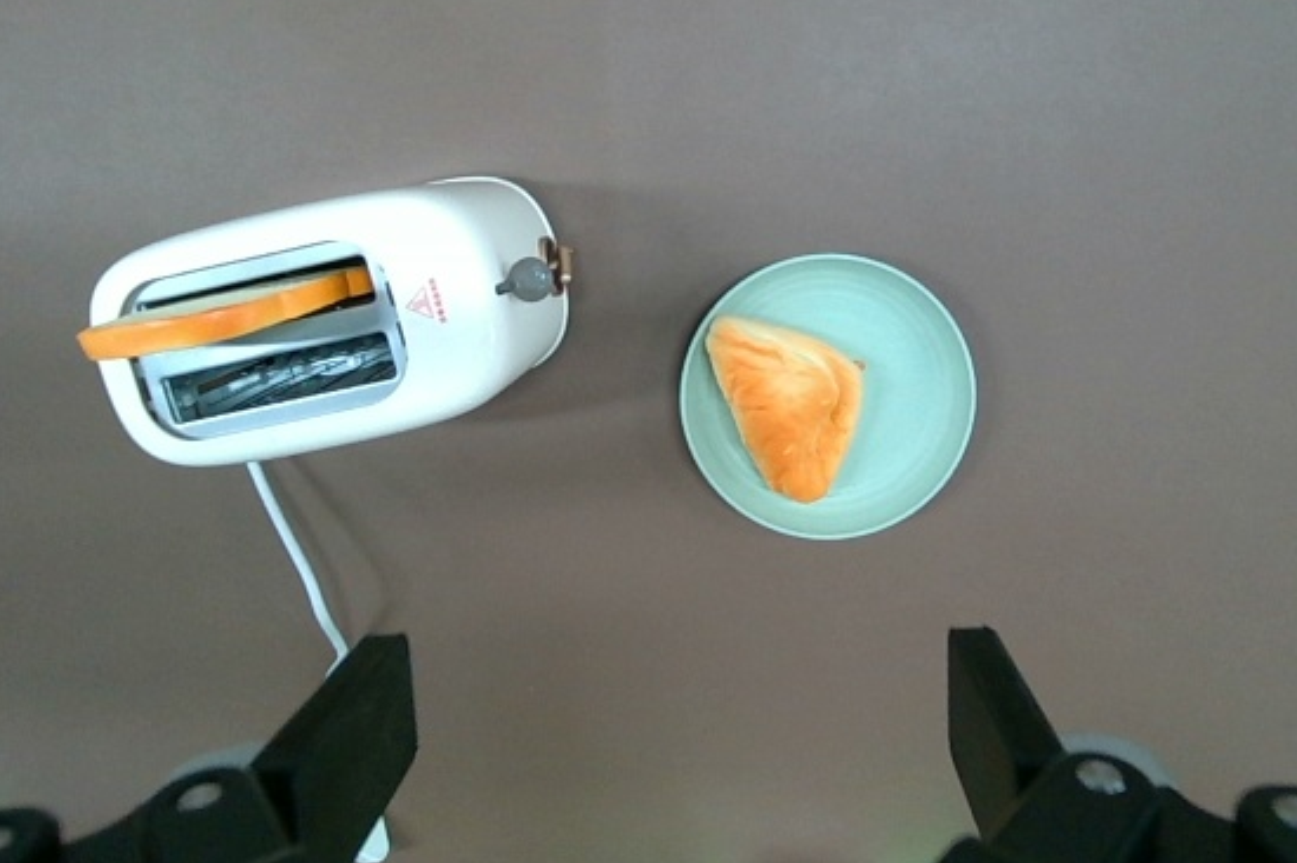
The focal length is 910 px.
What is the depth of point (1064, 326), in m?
0.626
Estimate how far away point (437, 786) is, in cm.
69.8
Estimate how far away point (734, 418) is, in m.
0.637
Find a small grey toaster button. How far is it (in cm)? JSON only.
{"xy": [527, 279], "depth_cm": 49.0}
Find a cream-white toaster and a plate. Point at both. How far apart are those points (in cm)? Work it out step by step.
Cream-white toaster: pixel (463, 324), depth ≈ 47.5 cm
Plate: pixel (923, 418), depth ≈ 63.3 cm
Difference in the image plane ≈ 27.9 cm
Depth difference = 63.3 - 47.5 = 15.8 cm
Straight-line distance = sqrt(difference in the image plane^2 + depth difference^2) = sqrt(27.9^2 + 15.8^2) = 32.1 cm
